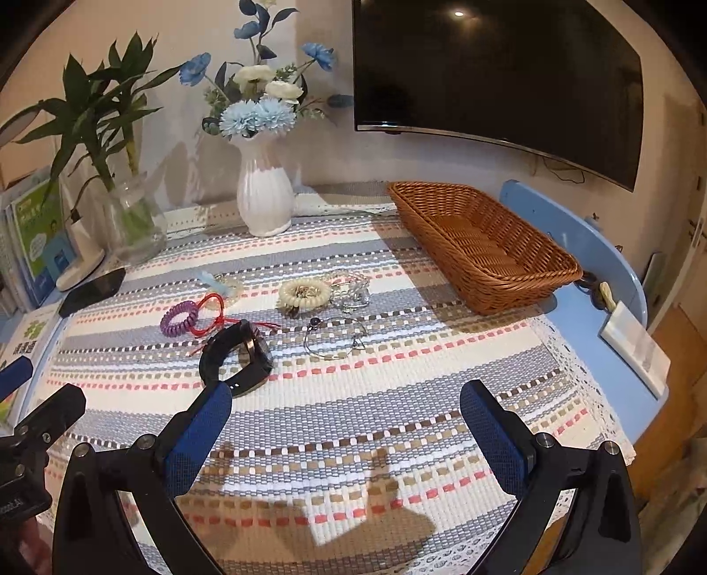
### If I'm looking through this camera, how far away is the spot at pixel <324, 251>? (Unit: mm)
386 mm

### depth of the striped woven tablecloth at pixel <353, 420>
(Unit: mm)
197 mm

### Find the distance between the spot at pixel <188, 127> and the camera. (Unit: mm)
379 mm

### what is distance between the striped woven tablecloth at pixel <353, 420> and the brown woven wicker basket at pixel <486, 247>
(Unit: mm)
320 mm

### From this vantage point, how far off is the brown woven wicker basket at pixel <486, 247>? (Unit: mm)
371 mm

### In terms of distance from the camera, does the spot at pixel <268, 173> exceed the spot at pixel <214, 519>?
yes

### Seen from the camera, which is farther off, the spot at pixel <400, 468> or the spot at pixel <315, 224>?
the spot at pixel <315, 224>

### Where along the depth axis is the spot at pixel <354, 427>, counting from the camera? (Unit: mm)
192 mm

